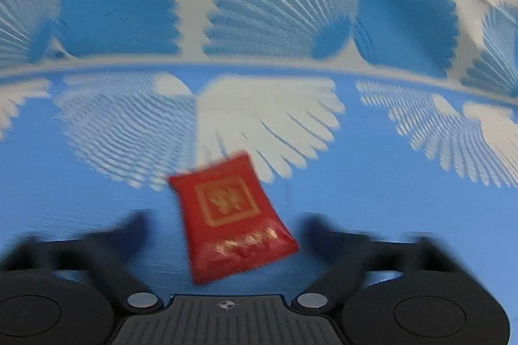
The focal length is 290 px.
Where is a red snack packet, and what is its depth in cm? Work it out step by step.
Position in the image: (235, 232)
Edge pixels: (185, 231), (270, 203)
Size in the image = sqrt((270 - 185)^2 + (231 - 203)^2) = 89 px
Actual size: about 4.7 cm
Depth = focal length * actual size / size in the image = 290 * 4.7 / 89 = 15.3 cm
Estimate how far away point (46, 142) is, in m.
0.198
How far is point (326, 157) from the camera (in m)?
0.192
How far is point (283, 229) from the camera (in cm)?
14.1
